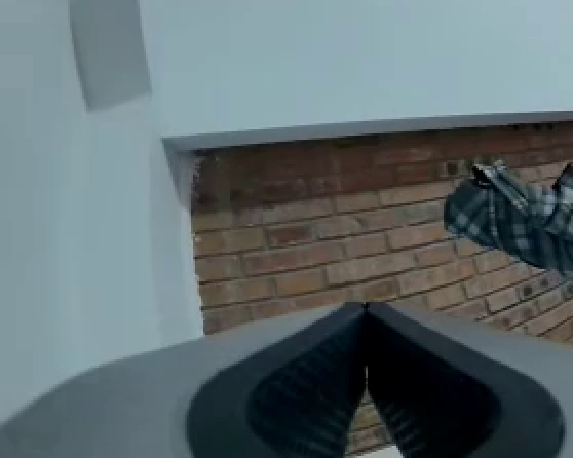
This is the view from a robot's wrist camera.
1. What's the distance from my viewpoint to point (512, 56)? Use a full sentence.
From the viewpoint of this photo, point (512, 56) is 71.6 centimeters away.
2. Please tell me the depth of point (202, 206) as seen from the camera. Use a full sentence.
From where the picture was taken, point (202, 206) is about 79.9 centimeters away.
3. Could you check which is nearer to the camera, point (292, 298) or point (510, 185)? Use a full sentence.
When point (292, 298) and point (510, 185) are compared by distance to the camera, the closer is point (510, 185).
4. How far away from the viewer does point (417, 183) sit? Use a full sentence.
From where the picture was taken, point (417, 183) is about 81.3 centimeters away.
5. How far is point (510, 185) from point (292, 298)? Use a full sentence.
The Euclidean distance from point (510, 185) to point (292, 298) measures 63.7 centimeters.
